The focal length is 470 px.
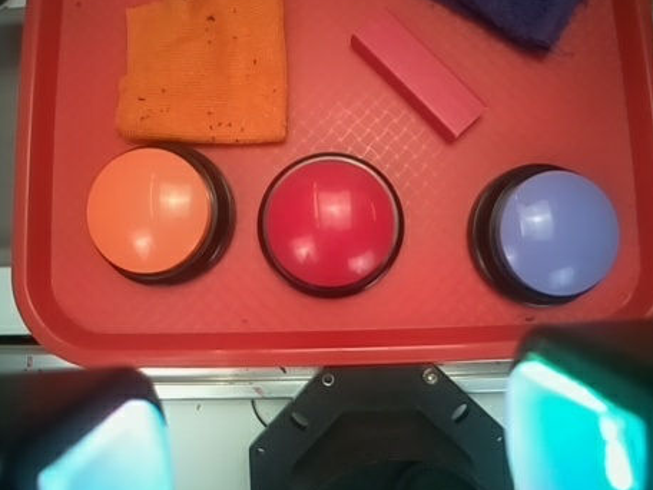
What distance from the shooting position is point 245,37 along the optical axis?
28.8cm

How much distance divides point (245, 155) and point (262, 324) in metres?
0.106

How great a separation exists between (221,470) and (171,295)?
0.366 feet

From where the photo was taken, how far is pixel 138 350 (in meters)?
0.287

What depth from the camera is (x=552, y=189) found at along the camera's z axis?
262 millimetres

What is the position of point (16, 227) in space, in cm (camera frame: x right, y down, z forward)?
(-19.0, -1.1, 28.5)

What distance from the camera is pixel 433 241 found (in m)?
0.294

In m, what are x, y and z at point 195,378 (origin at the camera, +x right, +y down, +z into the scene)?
(-0.081, 0.083, 0.294)

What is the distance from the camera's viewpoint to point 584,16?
0.299 m

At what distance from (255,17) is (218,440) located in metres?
0.261

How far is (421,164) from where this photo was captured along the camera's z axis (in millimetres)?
296

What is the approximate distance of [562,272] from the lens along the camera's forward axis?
0.262m

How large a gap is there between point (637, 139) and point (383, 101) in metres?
0.170

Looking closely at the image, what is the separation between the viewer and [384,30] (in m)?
0.284

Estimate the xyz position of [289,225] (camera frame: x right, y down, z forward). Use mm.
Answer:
(-20, -11, 262)

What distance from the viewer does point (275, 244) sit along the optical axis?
26.8 centimetres

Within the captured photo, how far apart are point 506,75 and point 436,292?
0.488 feet

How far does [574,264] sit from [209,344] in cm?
21.8
